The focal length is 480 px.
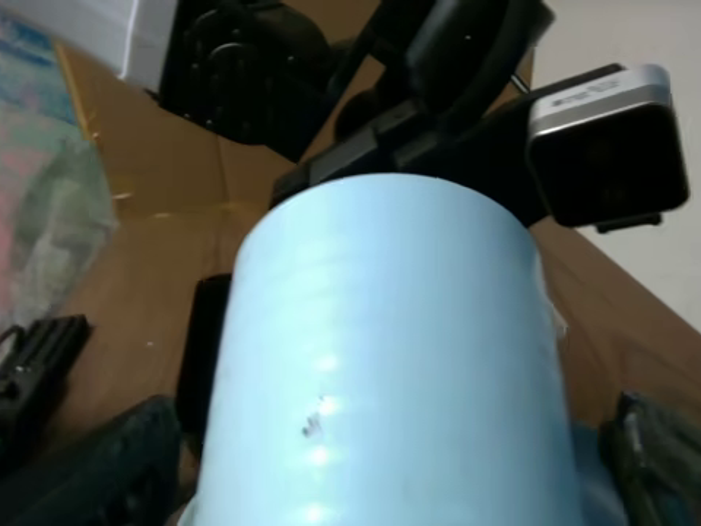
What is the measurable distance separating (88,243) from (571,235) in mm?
940

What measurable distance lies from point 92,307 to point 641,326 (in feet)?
2.395

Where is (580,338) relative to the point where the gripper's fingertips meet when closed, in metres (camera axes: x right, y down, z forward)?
(0.273, 0.057, 0.460)

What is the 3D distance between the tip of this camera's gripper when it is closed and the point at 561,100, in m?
0.113

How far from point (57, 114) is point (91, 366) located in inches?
21.66

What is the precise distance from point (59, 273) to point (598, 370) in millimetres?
1038

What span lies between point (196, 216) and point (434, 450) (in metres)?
0.939

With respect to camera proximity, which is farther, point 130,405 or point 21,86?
point 21,86

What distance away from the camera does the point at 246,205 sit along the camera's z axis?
0.959 metres

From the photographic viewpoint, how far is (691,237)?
1.778 ft

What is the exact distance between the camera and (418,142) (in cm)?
14.8

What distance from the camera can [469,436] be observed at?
0.204 feet

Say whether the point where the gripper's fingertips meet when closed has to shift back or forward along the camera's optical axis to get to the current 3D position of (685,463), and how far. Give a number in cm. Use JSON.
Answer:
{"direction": "back", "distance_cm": 2.8}

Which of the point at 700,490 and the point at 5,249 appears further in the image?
the point at 5,249

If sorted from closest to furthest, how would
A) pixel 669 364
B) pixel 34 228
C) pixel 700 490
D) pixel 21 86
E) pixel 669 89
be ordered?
pixel 700 490 → pixel 669 89 → pixel 669 364 → pixel 21 86 → pixel 34 228

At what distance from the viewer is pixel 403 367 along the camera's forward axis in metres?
0.067

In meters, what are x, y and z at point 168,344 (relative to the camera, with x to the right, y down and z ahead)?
(-0.221, 0.099, 0.597)

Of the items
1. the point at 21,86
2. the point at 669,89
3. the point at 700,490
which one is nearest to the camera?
the point at 700,490

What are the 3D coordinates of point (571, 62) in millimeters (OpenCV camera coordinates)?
(379, -344, 780)

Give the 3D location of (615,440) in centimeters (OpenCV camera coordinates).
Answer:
(4.9, 3.3, 8.4)

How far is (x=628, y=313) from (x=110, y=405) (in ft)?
2.040

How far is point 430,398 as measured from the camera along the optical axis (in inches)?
2.53

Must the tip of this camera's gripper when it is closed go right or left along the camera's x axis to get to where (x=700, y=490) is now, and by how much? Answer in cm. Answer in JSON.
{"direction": "right", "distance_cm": 4.1}

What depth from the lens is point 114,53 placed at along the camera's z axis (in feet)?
0.668

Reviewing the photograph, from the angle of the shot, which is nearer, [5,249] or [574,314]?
[574,314]

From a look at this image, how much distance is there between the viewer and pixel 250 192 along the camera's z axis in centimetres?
94.5

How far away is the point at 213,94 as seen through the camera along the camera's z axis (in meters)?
0.206
